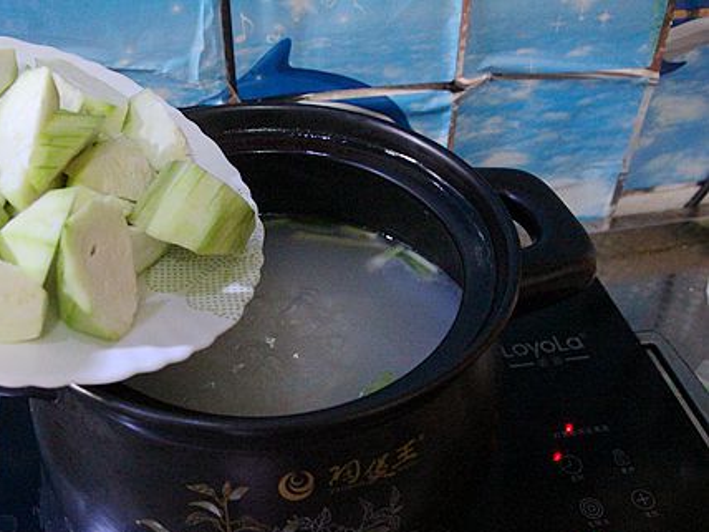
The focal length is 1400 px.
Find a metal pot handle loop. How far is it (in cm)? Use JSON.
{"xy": [549, 236], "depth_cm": 77.9}
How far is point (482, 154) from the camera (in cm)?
101.5
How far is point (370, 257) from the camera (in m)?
0.884
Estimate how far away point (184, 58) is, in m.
0.917
